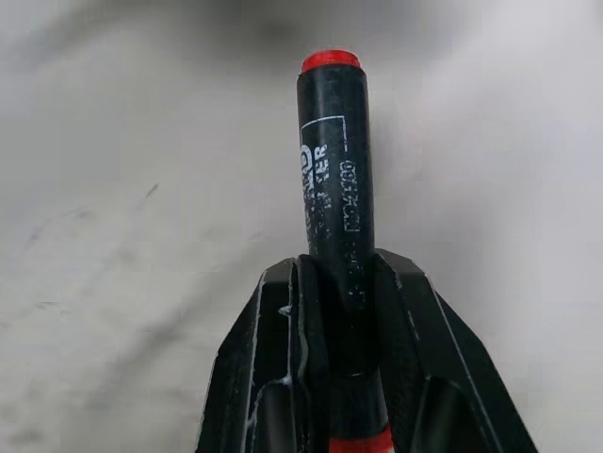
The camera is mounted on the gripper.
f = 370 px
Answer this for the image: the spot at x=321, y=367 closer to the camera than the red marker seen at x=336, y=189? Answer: yep
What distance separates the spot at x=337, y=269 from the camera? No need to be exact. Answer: about 9cm
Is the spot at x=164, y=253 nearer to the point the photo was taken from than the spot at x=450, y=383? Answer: nope
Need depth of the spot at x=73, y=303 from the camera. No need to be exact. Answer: about 12cm
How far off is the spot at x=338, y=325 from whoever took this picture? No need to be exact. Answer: about 8cm
